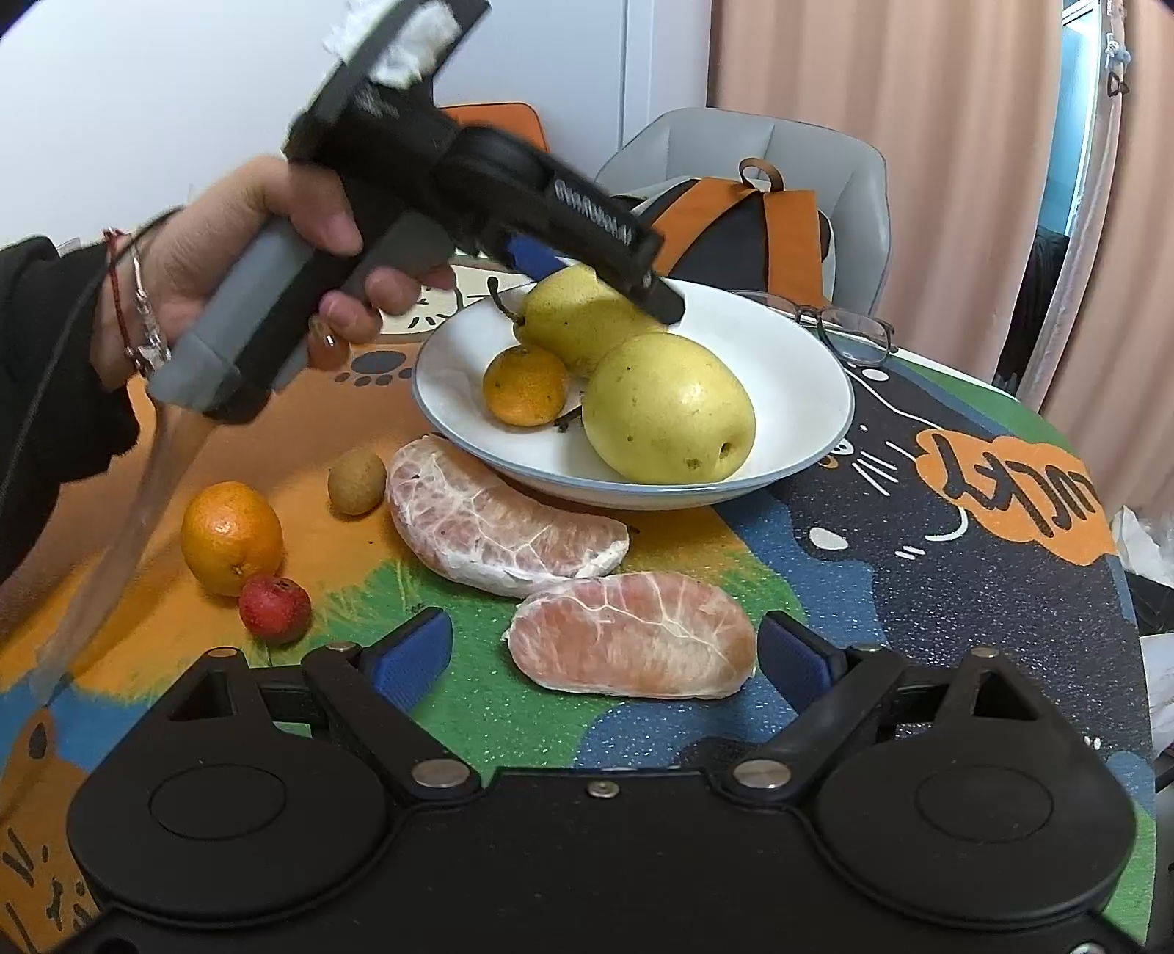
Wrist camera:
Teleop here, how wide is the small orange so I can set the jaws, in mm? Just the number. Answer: 40
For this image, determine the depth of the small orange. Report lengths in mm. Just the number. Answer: 238
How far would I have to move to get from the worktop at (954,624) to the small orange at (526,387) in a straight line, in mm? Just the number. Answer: 208
